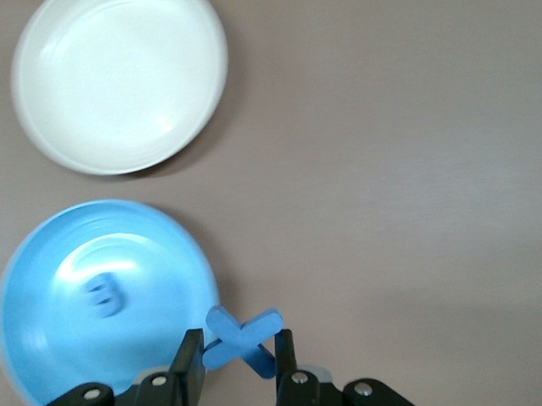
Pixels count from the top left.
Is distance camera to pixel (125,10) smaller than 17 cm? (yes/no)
no
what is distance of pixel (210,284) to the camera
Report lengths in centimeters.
32 cm
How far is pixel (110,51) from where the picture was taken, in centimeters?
37 cm
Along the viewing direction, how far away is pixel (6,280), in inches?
13 in
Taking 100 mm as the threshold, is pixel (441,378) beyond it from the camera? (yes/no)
yes
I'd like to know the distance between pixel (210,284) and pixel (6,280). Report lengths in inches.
7 in
